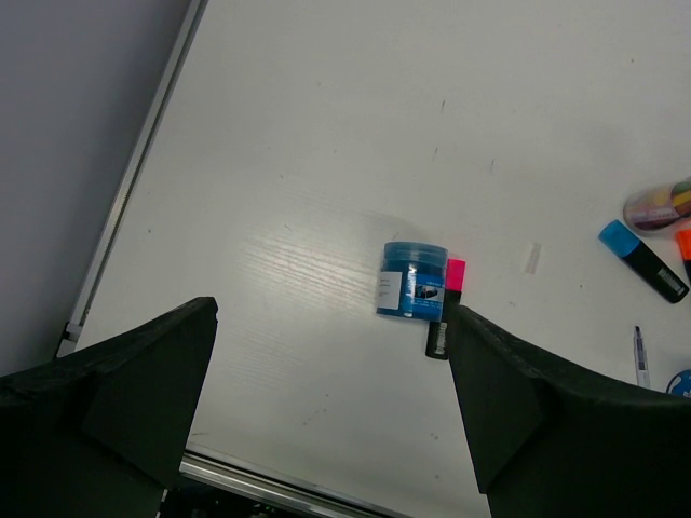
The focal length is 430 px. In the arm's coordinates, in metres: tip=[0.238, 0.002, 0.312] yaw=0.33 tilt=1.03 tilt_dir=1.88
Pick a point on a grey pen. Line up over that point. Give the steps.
Grey pen: at (639, 350)
Where the gripper would land: (334, 321)
Error right in the image ≈ 0.324 m
Error up in the image ≈ -0.030 m
Image right, in the arm's axes = (cos(yaw), sin(yaw)) = (cos(0.33), sin(0.33)) = (0.946, 0.324)
Image up, in the arm's axes = (-sin(yaw), cos(yaw)) = (-0.324, 0.946)
Move = error right * image right + error up * image up = 0.324 * (0.946, 0.324) + (-0.030) * (-0.324, 0.946) = (0.316, 0.077) m
New position = tip + move = (0.238, 0.002) + (0.316, 0.077) = (0.554, 0.079) m
Distance to move = sqrt(0.316^2 + 0.077^2) = 0.325 m
Lined up before moving (within 0.02 m)? 0.325 >= 0.02, so no
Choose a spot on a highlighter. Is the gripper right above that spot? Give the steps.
Highlighter: at (620, 240)
Where the gripper would land: (334, 321)
Error right in the image ≈ 0.302 m
Error up in the image ≈ 0.086 m
Image right, in the arm's axes = (cos(yaw), sin(yaw)) = (cos(0.33), sin(0.33)) = (0.946, 0.324)
Image up, in the arm's axes = (-sin(yaw), cos(yaw)) = (-0.324, 0.946)
Move = error right * image right + error up * image up = 0.302 * (0.946, 0.324) + 0.086 * (-0.324, 0.946) = (0.258, 0.179) m
New position = tip + move = (0.238, 0.002) + (0.258, 0.179) = (0.496, 0.181) m
Distance to move = sqrt(0.258^2 + 0.179^2) = 0.314 m
Lined up (within 0.02 m)? 0.314 >= 0.02, so no
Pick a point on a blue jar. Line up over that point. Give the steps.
Blue jar: at (414, 267)
Where the gripper would land: (334, 321)
Error right in the image ≈ 0.074 m
Error up in the image ≈ 0.050 m
Image right, in the arm's axes = (cos(yaw), sin(yaw)) = (cos(0.33), sin(0.33)) = (0.946, 0.324)
Image up, in the arm's axes = (-sin(yaw), cos(yaw)) = (-0.324, 0.946)
Move = error right * image right + error up * image up = 0.074 * (0.946, 0.324) + 0.050 * (-0.324, 0.946) = (0.054, 0.071) m
New position = tip + move = (0.238, 0.002) + (0.054, 0.071) = (0.292, 0.073) m
Distance to move = sqrt(0.054^2 + 0.071^2) = 0.089 m
Lined up before moving (within 0.02 m)? 0.089 >= 0.02, so no
